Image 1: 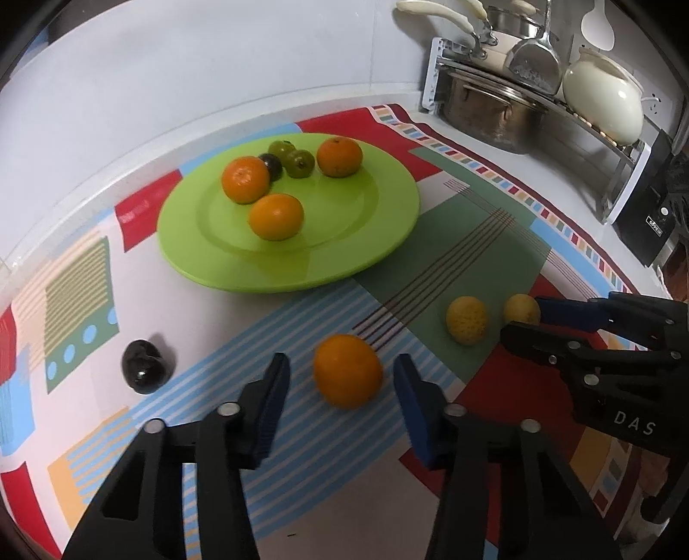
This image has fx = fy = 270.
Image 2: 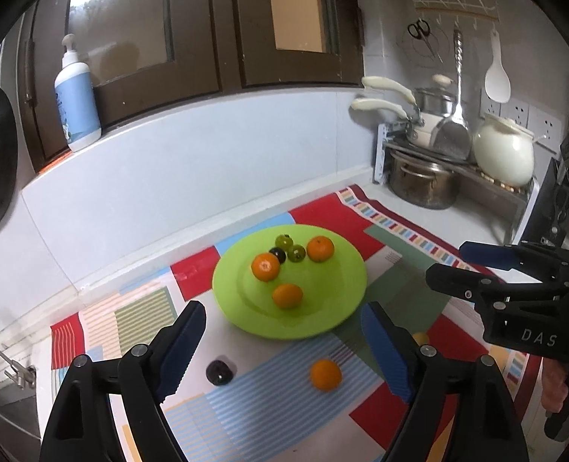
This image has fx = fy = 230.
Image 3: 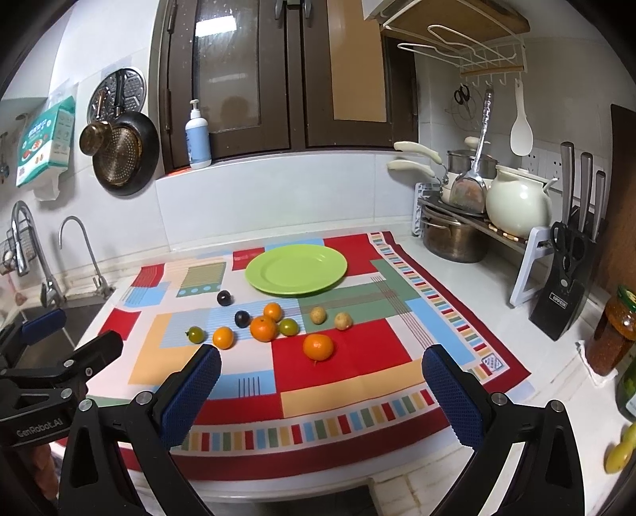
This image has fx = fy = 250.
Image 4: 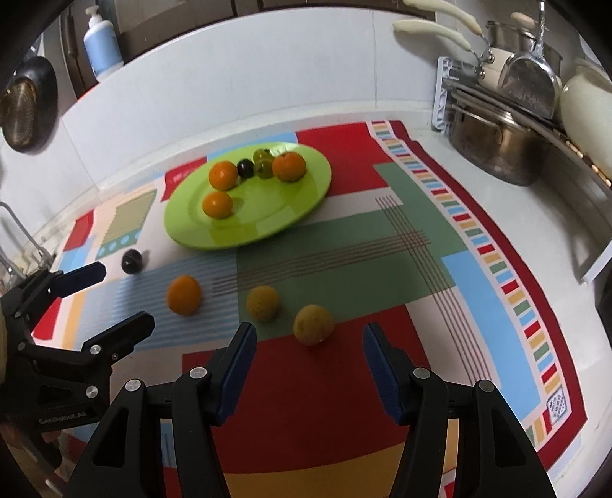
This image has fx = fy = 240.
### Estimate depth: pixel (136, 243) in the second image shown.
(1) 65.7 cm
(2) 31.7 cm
(2) 31.7 cm

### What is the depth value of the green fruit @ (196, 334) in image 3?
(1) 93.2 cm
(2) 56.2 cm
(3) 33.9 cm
(3) 33.9 cm

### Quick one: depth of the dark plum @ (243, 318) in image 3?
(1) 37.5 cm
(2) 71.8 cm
(1) 37.5 cm

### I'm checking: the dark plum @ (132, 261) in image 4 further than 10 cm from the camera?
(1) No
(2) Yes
(2) Yes

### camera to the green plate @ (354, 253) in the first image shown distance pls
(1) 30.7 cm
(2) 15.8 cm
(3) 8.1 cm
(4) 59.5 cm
(2) 15.8 cm

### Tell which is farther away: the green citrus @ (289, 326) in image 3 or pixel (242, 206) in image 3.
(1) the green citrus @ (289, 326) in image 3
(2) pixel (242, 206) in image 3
(2) pixel (242, 206) in image 3

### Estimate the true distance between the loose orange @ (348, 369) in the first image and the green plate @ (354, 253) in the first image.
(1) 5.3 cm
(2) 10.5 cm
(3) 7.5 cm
(3) 7.5 cm

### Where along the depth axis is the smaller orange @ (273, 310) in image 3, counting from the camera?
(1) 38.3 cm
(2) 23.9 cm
(1) 38.3 cm

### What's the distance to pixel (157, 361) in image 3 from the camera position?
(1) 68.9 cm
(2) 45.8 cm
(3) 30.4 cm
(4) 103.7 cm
(3) 30.4 cm

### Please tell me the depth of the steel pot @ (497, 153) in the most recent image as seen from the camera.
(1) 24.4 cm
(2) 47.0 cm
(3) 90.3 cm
(1) 24.4 cm

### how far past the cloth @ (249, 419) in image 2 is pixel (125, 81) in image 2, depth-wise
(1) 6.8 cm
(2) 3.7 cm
(1) 6.8 cm

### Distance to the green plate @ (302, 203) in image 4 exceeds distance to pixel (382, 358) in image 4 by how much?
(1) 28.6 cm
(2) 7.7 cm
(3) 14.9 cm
(3) 14.9 cm

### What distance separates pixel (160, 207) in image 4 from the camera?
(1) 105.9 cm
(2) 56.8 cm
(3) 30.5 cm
(3) 30.5 cm

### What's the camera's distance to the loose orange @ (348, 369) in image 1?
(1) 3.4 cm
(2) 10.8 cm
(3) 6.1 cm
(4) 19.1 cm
(2) 10.8 cm

